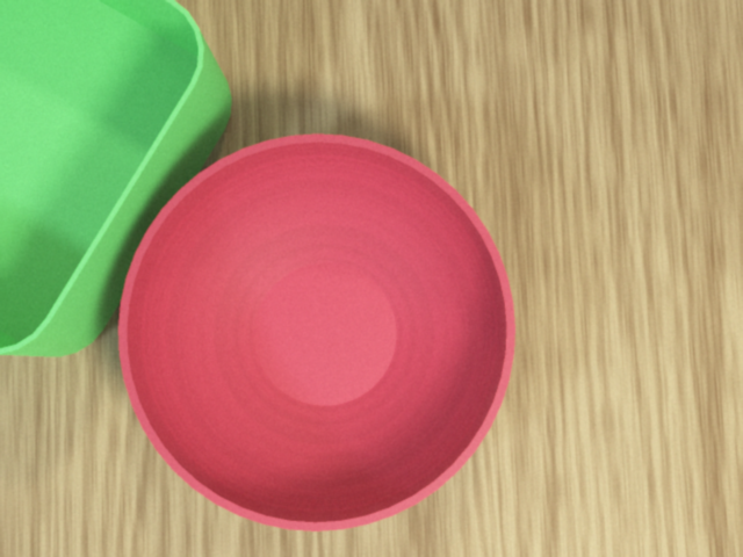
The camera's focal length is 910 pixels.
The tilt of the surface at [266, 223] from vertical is 51°.
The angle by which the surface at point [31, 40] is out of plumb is 90°.
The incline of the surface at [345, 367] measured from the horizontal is 0°.
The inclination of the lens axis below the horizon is 84°.
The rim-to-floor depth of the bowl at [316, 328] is 6.3 centimetres.
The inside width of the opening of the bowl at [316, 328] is 16.5 centimetres.
